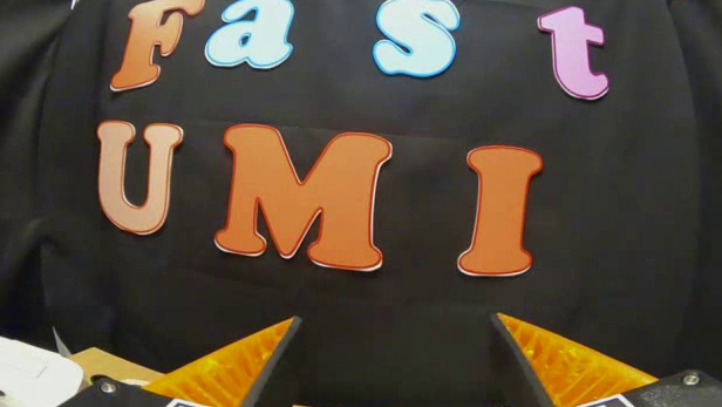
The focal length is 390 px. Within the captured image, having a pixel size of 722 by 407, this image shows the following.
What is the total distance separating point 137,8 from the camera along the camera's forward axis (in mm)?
819

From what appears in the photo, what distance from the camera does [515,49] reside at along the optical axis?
2.427ft

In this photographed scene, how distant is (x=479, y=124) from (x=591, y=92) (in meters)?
0.306

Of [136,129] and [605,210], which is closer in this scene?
[605,210]

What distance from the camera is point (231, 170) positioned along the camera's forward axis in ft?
2.617

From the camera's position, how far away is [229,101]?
0.804 metres

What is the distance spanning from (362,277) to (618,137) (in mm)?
683

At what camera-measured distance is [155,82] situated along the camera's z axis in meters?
0.826

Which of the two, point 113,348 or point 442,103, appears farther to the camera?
point 113,348

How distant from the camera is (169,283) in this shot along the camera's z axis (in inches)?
32.20

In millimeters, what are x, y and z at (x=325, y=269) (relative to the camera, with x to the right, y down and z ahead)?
(-75, 157, 774)

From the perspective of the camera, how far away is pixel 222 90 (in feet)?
2.644

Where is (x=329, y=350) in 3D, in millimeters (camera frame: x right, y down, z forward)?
(-73, 368, 770)

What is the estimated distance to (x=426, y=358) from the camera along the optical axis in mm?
748

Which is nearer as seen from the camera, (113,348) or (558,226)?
(558,226)

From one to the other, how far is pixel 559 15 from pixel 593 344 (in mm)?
920

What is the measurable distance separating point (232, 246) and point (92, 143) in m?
0.551

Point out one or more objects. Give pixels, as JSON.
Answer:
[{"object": "rice cooker", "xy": [5, 381]}]
